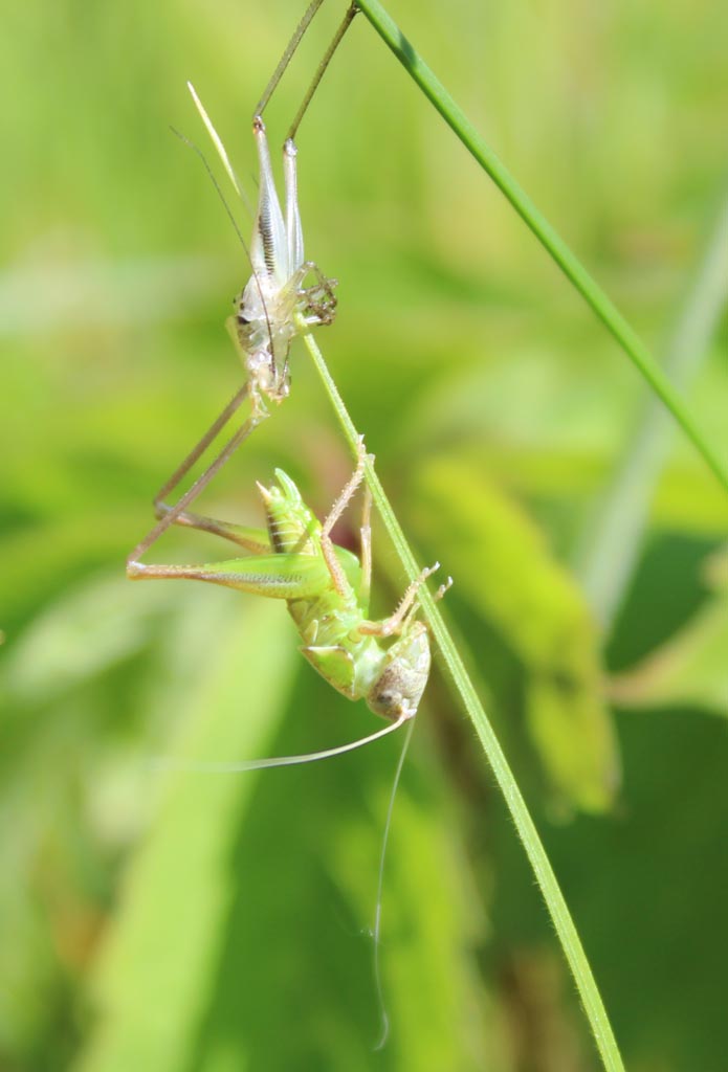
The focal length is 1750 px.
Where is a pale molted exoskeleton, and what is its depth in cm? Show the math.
Location: (264, 295)
Opposite edges: (135, 561), (315, 3)
Size in pixels = sqrt((315 - 135)^2 + (561 - 3)^2) = 586 px
Real size: about 2.6 cm
Depth = focal length * real size / size in pixels = 1750 * 2.6 / 586 = 7.8 cm
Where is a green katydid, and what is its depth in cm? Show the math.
Location: (323, 601)
Opposite edges: (197, 515), (416, 711)
Size in pixels = sqrt((416 - 197)^2 + (711 - 515)^2) = 294 px
Real size: about 1.4 cm
Depth = focal length * real size / size in pixels = 1750 * 1.4 / 294 = 8.3 cm
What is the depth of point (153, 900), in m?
0.10
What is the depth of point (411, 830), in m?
0.10
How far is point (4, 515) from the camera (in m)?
0.12
